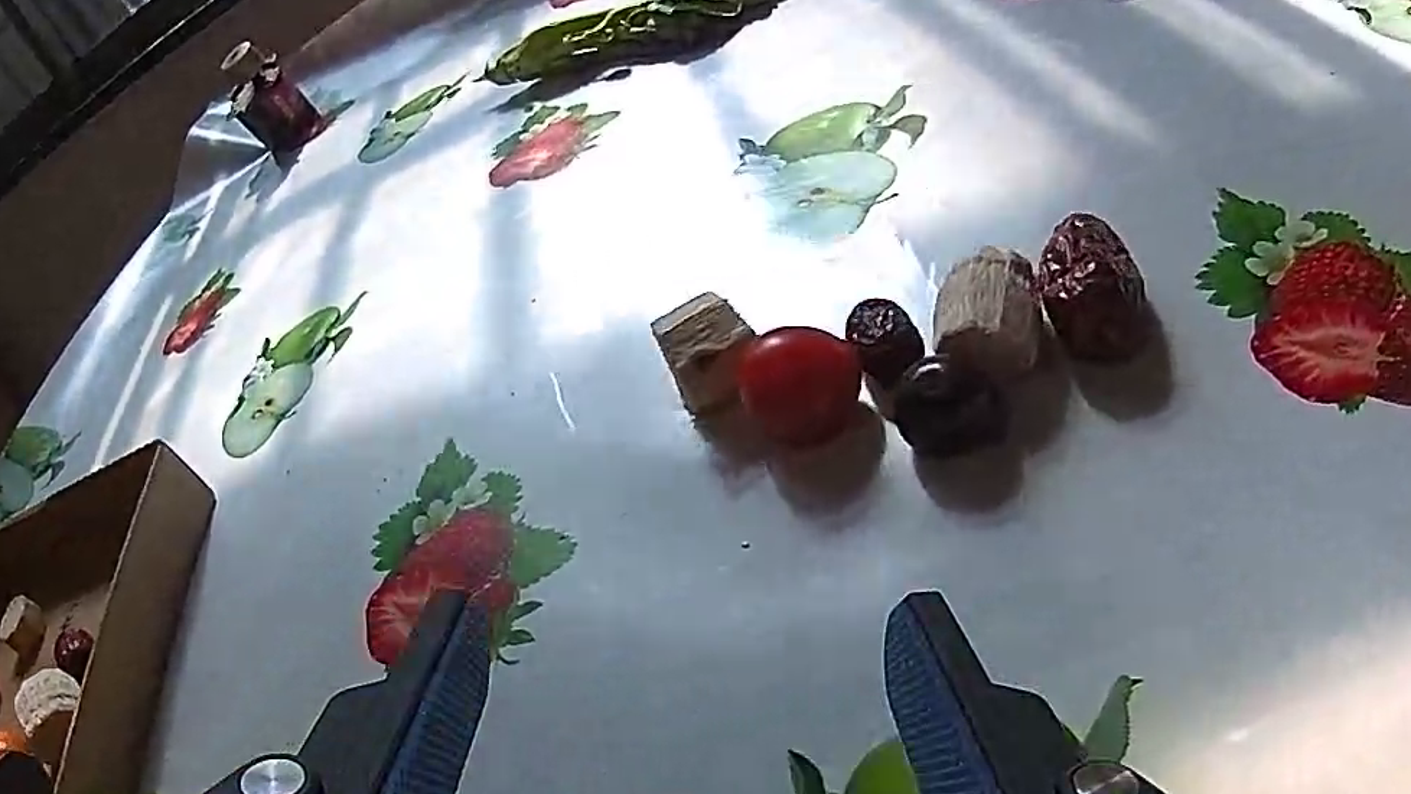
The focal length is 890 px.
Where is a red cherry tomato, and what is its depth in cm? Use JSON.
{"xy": [795, 378], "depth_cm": 22.2}
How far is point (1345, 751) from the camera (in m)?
0.121
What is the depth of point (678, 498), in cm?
24.0
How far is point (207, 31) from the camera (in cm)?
127.0
